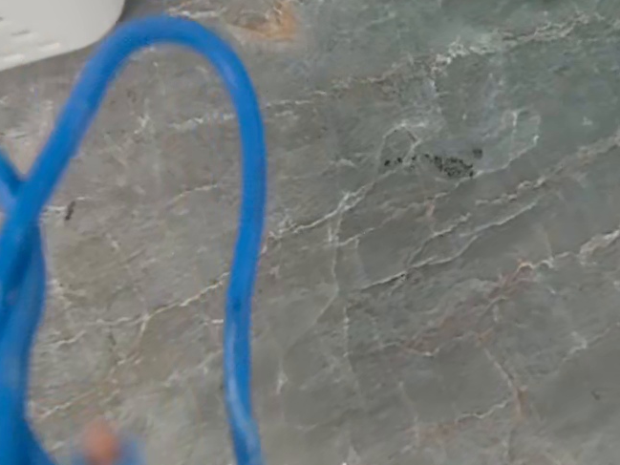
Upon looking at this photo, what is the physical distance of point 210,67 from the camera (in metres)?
0.188

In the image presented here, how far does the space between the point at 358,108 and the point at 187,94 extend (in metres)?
0.050

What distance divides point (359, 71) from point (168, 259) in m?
0.074

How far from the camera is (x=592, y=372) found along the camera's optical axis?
0.166 meters

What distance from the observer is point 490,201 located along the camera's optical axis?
0.175 m

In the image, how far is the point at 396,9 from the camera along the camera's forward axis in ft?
0.607

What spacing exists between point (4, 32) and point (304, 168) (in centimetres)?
8.0

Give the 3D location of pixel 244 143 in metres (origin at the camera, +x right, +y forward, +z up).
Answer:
(-0.018, 0.183, 0.024)

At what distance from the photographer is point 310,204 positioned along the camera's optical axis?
0.180 m

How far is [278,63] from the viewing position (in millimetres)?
186

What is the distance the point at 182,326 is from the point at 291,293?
31 millimetres

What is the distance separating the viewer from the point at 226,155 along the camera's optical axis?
18.4cm

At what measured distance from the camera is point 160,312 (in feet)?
0.593

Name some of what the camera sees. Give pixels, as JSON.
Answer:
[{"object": "blue cable", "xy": [243, 249]}]

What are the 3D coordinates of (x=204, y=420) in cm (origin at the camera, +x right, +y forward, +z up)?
(-2.7, 17.6, -4.6)
